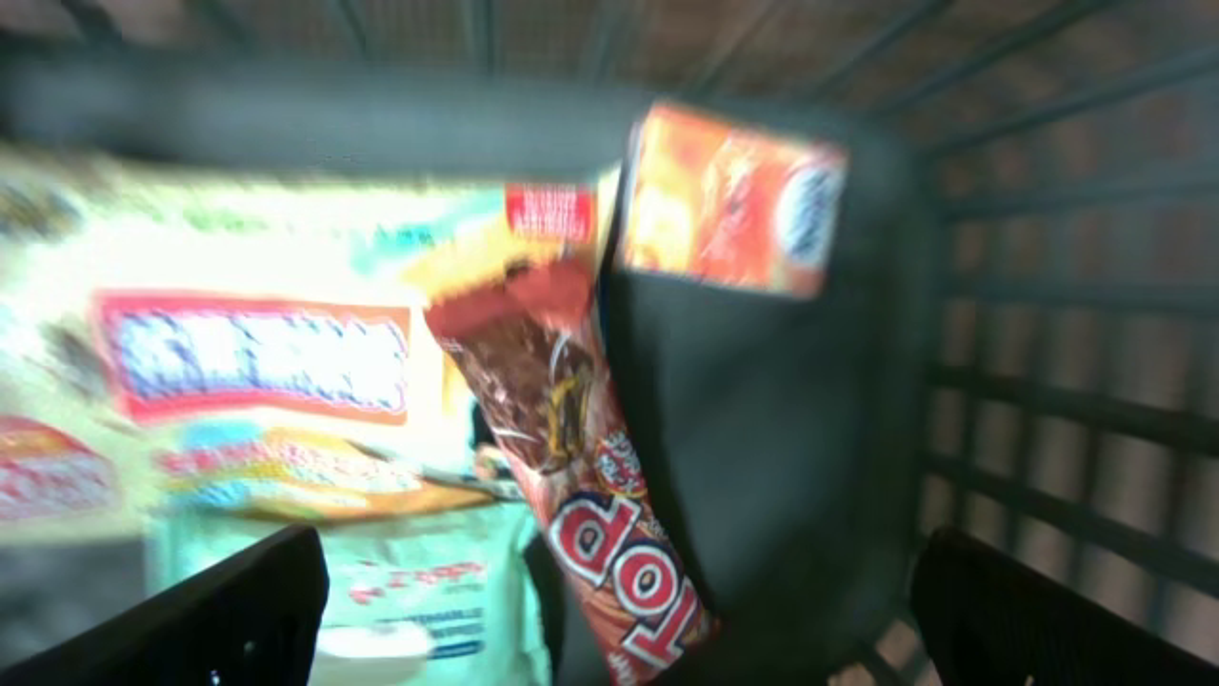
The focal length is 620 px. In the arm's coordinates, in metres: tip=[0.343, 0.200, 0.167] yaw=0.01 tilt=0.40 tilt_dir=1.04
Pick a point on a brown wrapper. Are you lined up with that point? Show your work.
Brown wrapper: pixel (570, 475)
Where the gripper would land: (540, 415)
Gap right in the image: about 0.011 m
Gap up in the image: about -0.021 m
Image right, in the arm's axes = (cos(yaw), sin(yaw)) = (cos(0.01), sin(0.01)) = (1.000, 0.010)
Image up, in the arm's axes = (-sin(yaw), cos(yaw)) = (-0.010, 1.000)
Move = gap right * image right + gap up * image up = 0.011 * (1.000, 0.010) + (-0.021) * (-0.010, 1.000) = (0.011, -0.021) m
New position = tip + move = (0.343, 0.200) + (0.011, -0.021) = (0.354, 0.179) m
Distance to move = sqrt(0.011^2 + (-0.021)^2) = 0.024 m
Lined up (within 0.02 m)? 0.024 >= 0.02, so no
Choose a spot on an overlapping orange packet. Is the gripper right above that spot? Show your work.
Overlapping orange packet: pixel (734, 191)
Where the gripper would land: (540, 415)
Gap right in the image: about 0.077 m
Gap up in the image: about 0.076 m
Image right, in the arm's axes = (cos(yaw), sin(yaw)) = (cos(0.01), sin(0.01)) = (1.000, 0.010)
Image up, in the arm's axes = (-sin(yaw), cos(yaw)) = (-0.010, 1.000)
Move = gap right * image right + gap up * image up = 0.077 * (1.000, 0.010) + 0.076 * (-0.010, 1.000) = (0.076, 0.077) m
New position = tip + move = (0.343, 0.200) + (0.076, 0.077) = (0.419, 0.277) m
Distance to move = sqrt(0.076^2 + 0.077^2) = 0.108 m
Lined up (within 0.02 m)? 0.108 >= 0.02, so no
